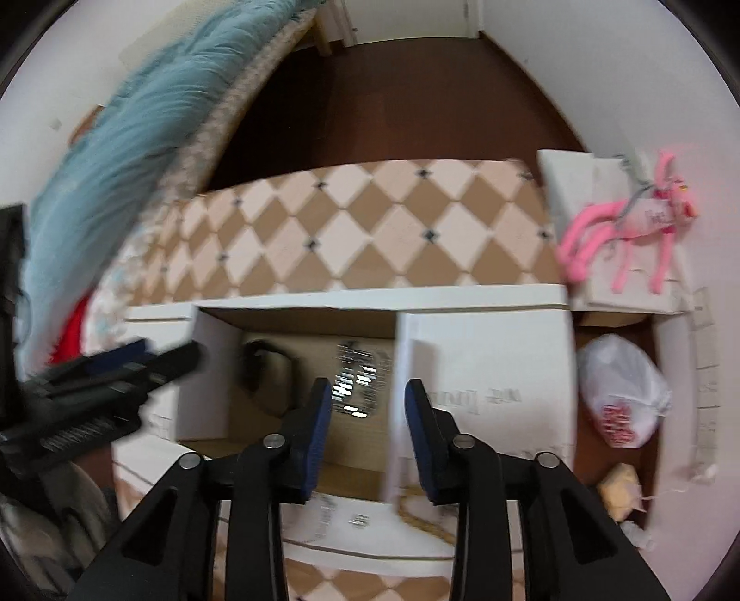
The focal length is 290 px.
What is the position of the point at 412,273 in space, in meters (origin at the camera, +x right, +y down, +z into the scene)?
(0.041, -0.037, 0.257)

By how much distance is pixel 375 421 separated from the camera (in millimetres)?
224

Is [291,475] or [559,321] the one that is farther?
[559,321]

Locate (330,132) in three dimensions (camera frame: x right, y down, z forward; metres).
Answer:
(-0.153, -0.751, 0.999)

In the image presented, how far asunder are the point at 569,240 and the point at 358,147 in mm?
806

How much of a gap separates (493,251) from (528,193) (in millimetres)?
95

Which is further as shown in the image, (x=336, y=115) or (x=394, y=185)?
(x=336, y=115)

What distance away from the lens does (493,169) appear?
0.275 meters

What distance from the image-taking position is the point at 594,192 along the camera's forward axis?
0.483 metres

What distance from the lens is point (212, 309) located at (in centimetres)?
21.4

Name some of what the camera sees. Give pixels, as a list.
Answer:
- band [268,377]
- white plastic bag [619,393]
- pink plush toy [633,222]
- gold chain [416,516]
- teal blanket [139,139]

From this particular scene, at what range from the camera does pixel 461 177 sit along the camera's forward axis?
0.279 metres

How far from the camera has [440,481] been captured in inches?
2.68

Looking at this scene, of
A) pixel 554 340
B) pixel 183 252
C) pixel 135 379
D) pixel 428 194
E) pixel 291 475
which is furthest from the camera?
pixel 183 252

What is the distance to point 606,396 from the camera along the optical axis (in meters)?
0.434

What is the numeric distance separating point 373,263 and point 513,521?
0.893 feet

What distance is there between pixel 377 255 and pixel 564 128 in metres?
1.144

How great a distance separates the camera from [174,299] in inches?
12.36
